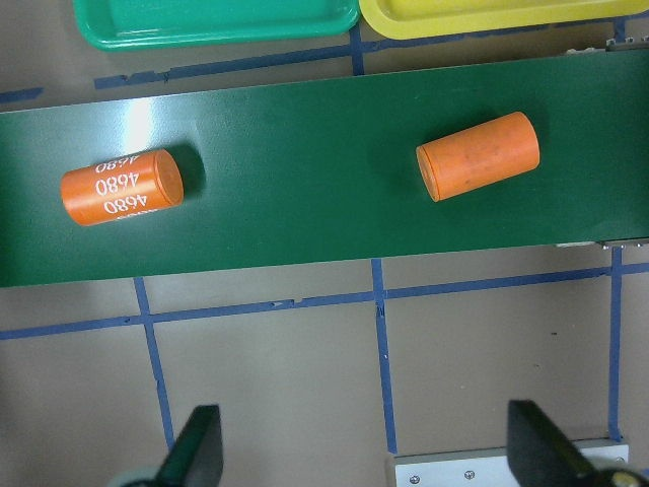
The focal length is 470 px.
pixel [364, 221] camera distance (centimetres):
39.3
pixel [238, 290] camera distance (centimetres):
48.7
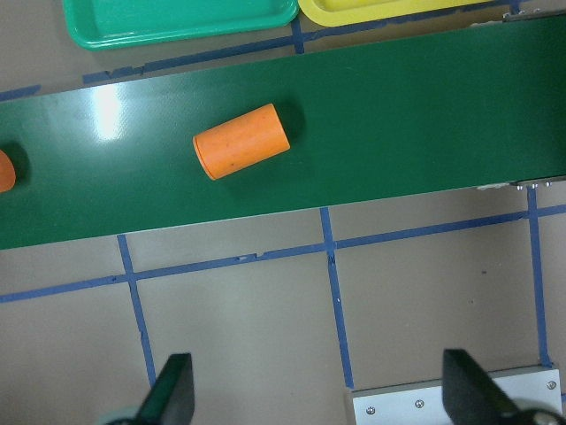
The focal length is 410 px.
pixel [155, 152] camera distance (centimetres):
40.7
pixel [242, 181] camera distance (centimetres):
40.8
